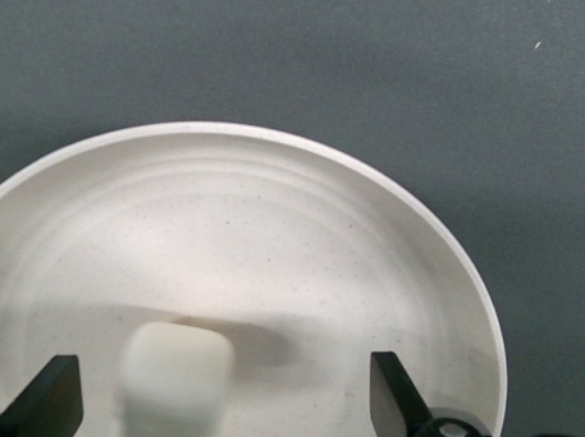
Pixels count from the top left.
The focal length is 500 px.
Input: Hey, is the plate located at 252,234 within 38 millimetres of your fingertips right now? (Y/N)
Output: N
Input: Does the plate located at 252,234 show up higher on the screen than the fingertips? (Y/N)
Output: Y
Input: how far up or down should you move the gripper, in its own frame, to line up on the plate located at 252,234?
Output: up by 49 millimetres
